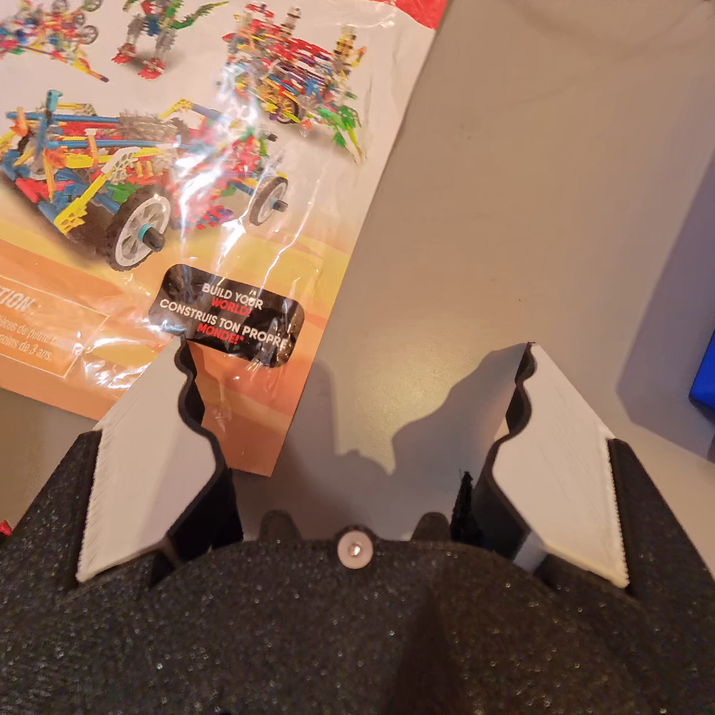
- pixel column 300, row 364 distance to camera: 145 mm
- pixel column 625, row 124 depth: 160 mm
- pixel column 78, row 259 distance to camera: 151 mm
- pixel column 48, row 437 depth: 141 mm
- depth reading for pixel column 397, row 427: 142 mm
